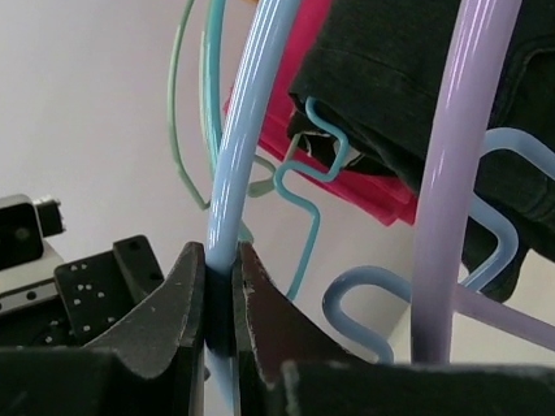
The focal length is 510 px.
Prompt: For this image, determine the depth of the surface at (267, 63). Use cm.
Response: ~9.7 centimetres

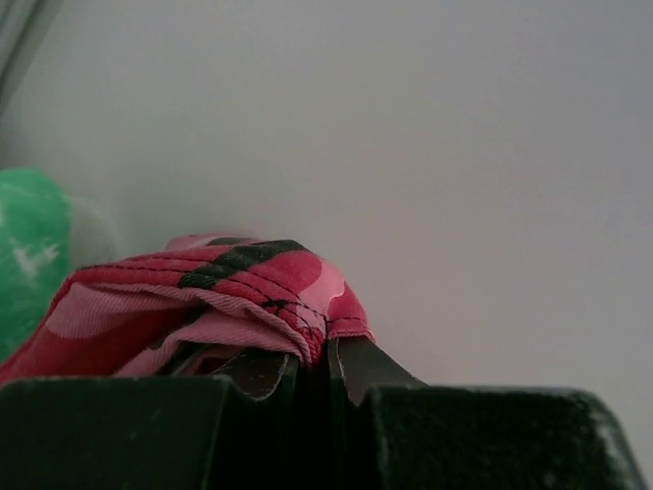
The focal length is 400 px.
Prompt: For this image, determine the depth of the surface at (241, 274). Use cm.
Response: ~9.9 centimetres

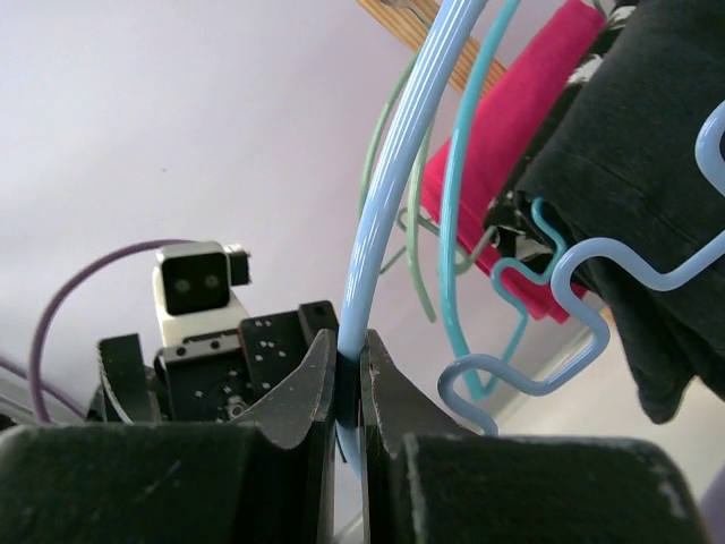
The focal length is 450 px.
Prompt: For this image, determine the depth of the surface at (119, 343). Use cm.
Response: ~24.0 centimetres

